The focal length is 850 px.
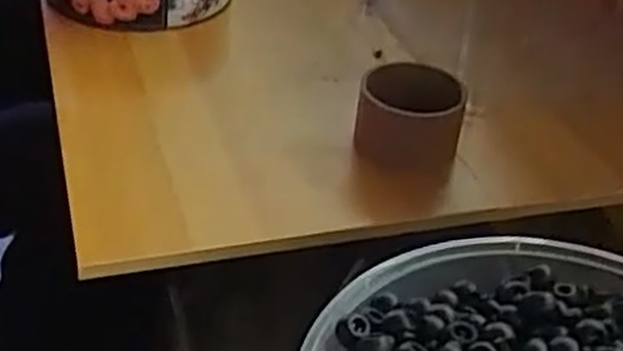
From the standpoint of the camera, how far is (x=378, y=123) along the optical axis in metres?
0.66

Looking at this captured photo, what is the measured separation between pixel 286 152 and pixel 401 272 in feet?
0.96

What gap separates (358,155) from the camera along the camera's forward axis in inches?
27.02

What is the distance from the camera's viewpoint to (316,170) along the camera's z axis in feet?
2.28

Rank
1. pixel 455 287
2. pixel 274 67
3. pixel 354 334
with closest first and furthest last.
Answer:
pixel 354 334
pixel 455 287
pixel 274 67

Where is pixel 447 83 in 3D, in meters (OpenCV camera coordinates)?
(0.108, -0.073, 0.678)

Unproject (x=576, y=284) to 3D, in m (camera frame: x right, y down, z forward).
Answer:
(0.136, 0.056, 0.441)

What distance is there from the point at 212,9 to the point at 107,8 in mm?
113

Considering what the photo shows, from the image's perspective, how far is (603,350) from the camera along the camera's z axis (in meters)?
0.38

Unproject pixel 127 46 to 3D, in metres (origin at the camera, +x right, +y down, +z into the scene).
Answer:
(-0.184, -0.128, 0.844)

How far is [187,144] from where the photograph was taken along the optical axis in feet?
2.45

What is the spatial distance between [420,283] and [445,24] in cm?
50.0

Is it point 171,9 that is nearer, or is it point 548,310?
point 548,310

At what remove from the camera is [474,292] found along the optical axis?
1.452ft

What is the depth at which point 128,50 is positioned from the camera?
84.3 cm

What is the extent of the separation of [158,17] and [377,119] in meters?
0.28

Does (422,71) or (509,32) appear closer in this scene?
(422,71)

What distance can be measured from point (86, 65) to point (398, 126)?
33.6 centimetres

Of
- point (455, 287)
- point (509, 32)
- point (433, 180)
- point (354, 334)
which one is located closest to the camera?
point (354, 334)

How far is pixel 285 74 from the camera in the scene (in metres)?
0.81

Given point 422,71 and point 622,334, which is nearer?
point 622,334

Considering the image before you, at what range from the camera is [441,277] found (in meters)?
0.44

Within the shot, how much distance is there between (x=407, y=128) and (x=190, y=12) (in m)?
0.29
